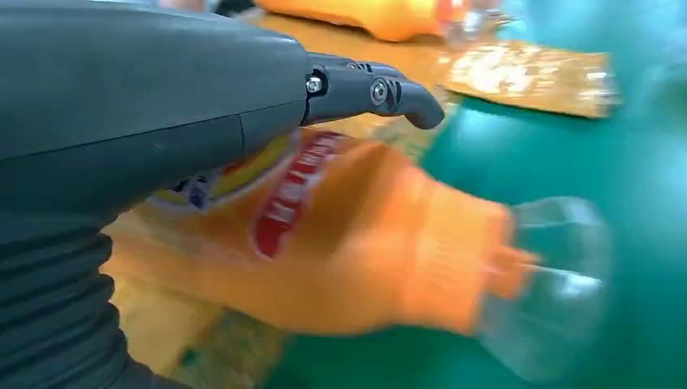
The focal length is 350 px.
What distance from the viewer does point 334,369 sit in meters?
0.15

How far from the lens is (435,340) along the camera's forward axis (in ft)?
0.54

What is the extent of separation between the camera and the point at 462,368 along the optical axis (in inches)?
6.06

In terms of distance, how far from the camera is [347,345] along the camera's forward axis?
6.41 inches

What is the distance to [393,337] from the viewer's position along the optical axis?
0.17 metres

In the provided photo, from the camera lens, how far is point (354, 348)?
0.16 metres

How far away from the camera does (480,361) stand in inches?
6.14

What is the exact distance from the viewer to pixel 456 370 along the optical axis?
153mm

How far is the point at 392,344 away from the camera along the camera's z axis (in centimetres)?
16.2
